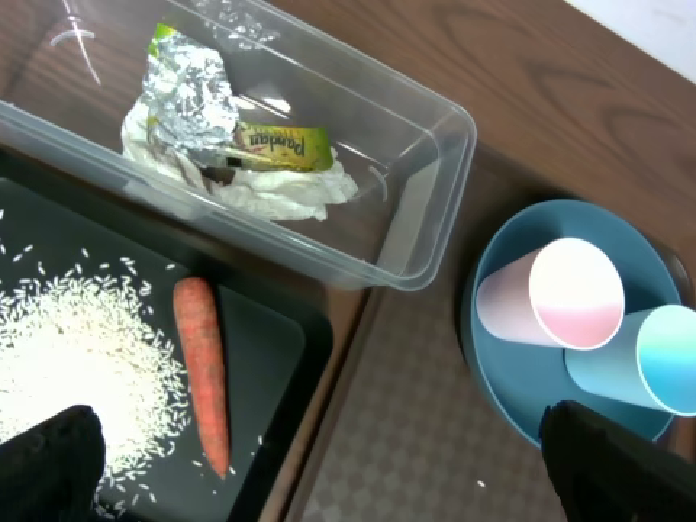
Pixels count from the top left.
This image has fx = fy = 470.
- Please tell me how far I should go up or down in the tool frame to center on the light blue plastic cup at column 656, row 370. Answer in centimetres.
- Move 16.1 cm down.
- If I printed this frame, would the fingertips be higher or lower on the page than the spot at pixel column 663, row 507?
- In the frame, the fingertips appear higher than the spot at pixel column 663, row 507.
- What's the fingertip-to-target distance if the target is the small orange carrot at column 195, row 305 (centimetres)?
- It's 22.9 cm.
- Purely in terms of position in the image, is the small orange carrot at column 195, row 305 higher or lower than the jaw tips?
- In the image, the small orange carrot at column 195, row 305 appears higher than the jaw tips.
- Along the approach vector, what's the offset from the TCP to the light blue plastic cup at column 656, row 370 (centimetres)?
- 21.6 cm in the pointing direction.
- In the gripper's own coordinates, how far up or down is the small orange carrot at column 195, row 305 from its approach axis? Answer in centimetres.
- Shift 8.9 cm down.
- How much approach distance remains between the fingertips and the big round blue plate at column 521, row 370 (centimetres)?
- Still 23.9 cm.
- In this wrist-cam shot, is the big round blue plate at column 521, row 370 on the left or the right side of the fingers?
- Right, I think.
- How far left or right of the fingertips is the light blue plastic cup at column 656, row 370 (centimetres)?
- Around 25.9 cm to the right.
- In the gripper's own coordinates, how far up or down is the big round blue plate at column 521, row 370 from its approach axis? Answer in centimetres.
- Go 17.9 cm down.
